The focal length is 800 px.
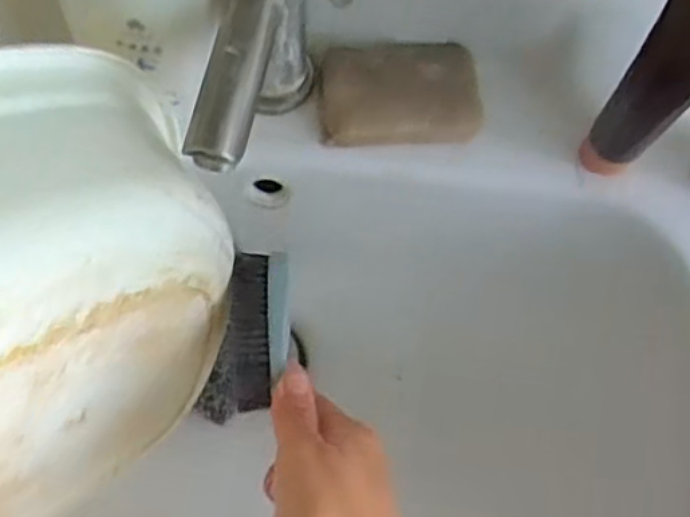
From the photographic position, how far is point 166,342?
1.307ft

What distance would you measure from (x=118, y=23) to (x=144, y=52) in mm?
21

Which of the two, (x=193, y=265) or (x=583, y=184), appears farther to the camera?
(x=583, y=184)

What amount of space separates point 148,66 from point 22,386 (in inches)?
8.29

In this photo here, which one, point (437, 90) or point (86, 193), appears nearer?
point (86, 193)

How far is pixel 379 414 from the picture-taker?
0.57 m

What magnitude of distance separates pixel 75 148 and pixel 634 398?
347 millimetres

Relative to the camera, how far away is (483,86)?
52.6cm

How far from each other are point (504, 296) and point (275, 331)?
186 millimetres

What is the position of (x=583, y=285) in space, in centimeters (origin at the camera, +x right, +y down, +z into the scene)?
(14.8, 1.7, 50.6)

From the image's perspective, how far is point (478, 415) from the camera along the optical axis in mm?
544

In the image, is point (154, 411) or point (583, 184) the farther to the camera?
point (583, 184)

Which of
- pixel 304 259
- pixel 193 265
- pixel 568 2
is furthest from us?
pixel 304 259

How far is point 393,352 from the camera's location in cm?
56.2

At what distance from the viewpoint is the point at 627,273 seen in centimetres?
49.1

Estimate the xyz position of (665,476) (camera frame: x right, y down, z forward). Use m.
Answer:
(0.183, 0.125, 0.469)

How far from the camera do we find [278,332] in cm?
40.6

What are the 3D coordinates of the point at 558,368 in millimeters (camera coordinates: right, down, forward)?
(135, 70, 517)

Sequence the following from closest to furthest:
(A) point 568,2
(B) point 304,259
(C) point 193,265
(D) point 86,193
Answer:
1. (D) point 86,193
2. (C) point 193,265
3. (A) point 568,2
4. (B) point 304,259

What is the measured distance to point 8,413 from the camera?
326 millimetres

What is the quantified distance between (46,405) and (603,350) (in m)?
0.33

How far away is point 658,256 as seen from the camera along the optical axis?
1.575 ft

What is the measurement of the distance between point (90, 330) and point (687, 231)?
1.191 feet
